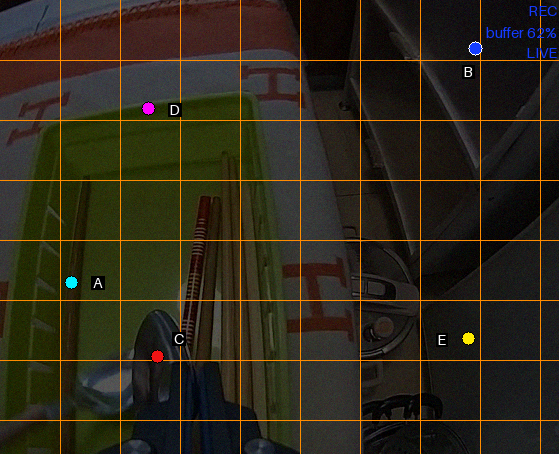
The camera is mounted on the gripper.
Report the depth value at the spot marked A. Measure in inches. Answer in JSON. {"value_in": 7.1}
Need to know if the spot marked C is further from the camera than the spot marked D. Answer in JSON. {"value": false}
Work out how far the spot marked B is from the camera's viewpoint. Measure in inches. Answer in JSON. {"value_in": 18.3}
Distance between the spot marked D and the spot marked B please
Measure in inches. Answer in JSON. {"value_in": 19.6}
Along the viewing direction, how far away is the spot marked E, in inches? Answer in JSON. {"value_in": 23.4}
